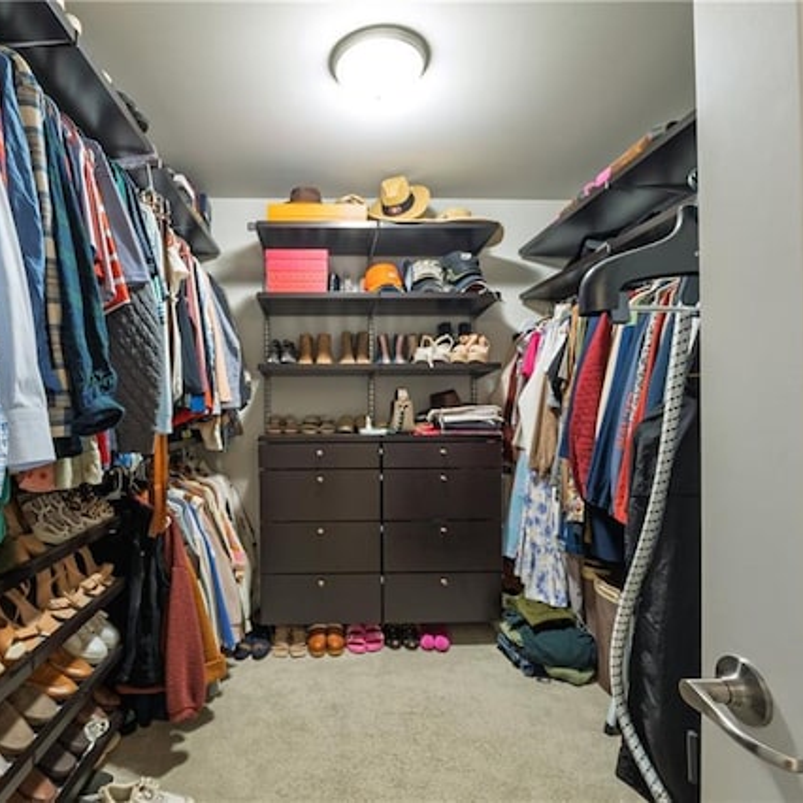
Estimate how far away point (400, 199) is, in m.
2.158
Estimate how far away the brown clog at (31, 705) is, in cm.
109.8
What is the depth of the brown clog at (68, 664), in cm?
123.5
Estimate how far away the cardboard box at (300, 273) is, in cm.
225.2
